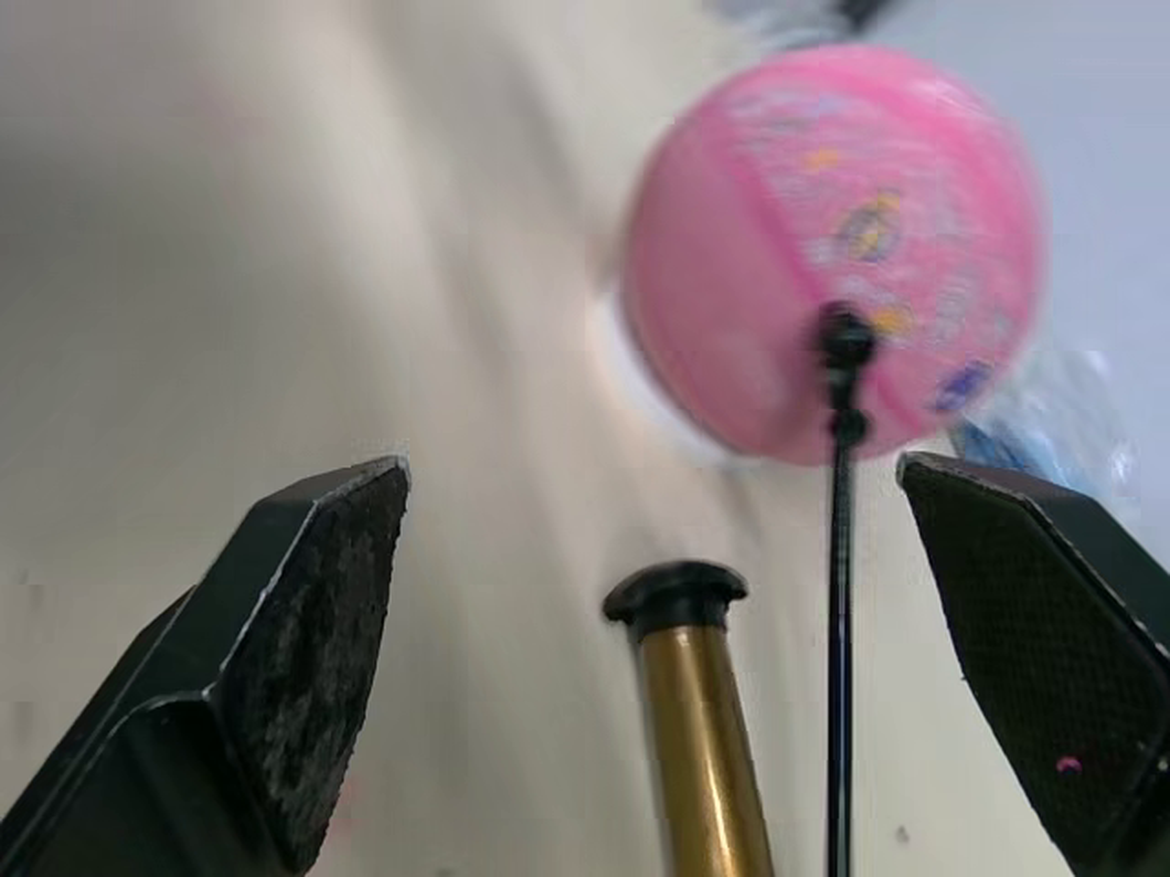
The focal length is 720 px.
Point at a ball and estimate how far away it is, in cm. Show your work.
Location: (841, 274)
Edges: (678, 409), (983, 104)
Span in the image = sqrt((983 - 678)^2 + (409 - 104)^2) = 431 px
Real span ≈ 15.4 cm
Depth = focal length * real span / span in the image = 720 * 15.4 / 431 = 25.7 cm
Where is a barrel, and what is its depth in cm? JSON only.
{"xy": [702, 733], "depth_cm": 22.7}
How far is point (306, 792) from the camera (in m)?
0.068
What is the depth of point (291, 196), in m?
0.260
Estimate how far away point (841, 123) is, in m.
0.236
